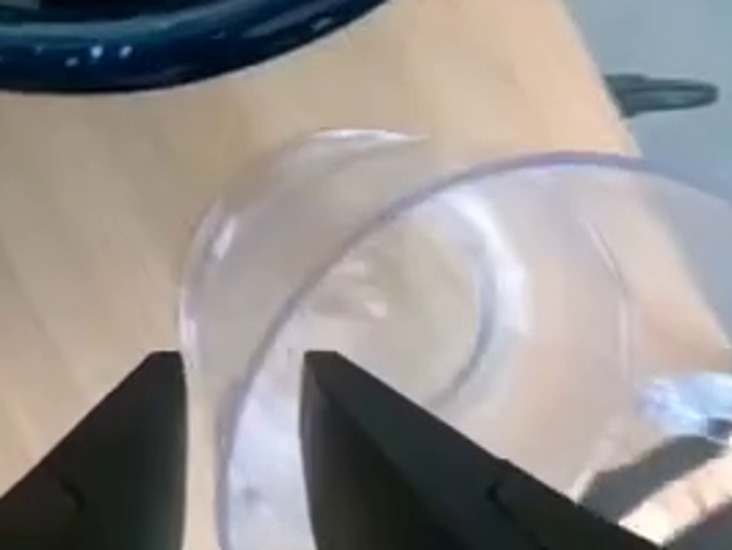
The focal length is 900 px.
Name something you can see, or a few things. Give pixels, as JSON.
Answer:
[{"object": "small clear cup", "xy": [506, 380]}]

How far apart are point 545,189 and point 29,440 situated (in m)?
0.113

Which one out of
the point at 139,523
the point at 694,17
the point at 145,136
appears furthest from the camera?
the point at 694,17

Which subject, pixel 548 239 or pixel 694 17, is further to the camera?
pixel 694 17

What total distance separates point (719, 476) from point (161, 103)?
0.429 feet

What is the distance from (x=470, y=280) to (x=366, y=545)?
0.104 metres

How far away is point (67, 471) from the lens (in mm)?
72

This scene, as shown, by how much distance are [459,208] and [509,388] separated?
3.8 cm

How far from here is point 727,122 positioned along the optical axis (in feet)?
4.313

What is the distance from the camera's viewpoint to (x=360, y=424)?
3.41 inches

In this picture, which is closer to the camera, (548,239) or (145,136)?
(145,136)

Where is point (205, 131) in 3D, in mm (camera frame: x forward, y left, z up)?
(166, 30, 27)

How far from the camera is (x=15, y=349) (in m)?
0.166

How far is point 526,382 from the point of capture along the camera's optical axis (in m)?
0.192

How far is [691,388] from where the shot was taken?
0.198 metres

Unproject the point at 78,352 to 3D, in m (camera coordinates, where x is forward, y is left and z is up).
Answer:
(0.170, 0.056, -0.015)

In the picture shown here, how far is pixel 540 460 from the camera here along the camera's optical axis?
19.7 cm

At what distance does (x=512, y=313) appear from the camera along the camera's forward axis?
18.8cm
